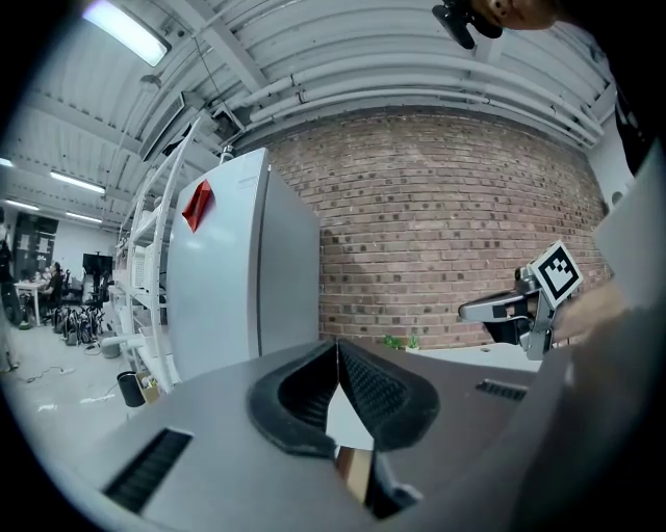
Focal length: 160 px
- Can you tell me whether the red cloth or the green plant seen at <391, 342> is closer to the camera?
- The red cloth.
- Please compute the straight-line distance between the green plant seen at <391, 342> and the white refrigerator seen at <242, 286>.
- 72.3 cm.
